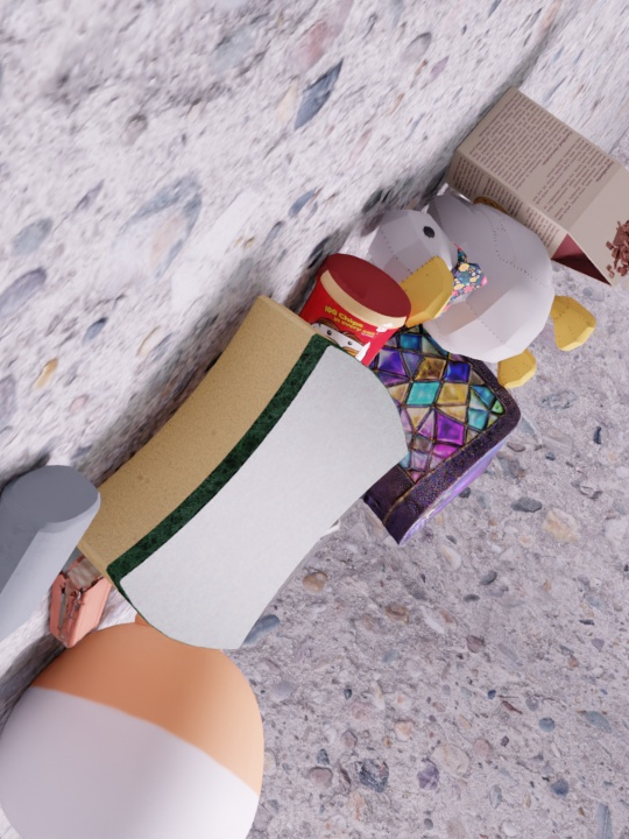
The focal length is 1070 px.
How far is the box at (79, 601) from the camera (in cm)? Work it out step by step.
Edges: (50, 633), (105, 578)
Real span parallel to the image plane ~ 6.7 cm
Apparent span = sqrt((105 - 50)**2 + (633 - 578)**2) = 78 px
Distance = focal length * real span / apparent span = 1070 * 6.7 / 78 = 91.9 cm
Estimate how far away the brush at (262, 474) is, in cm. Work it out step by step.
Edges: (352, 355), (137, 612)
Real span parallel to the image plane ~ 25.8 cm
Apparent span = sqrt((352 - 137)**2 + (612 - 355)**2) = 335 px
Distance = focal length * real span / apparent span = 1070 * 25.8 / 335 = 82.4 cm
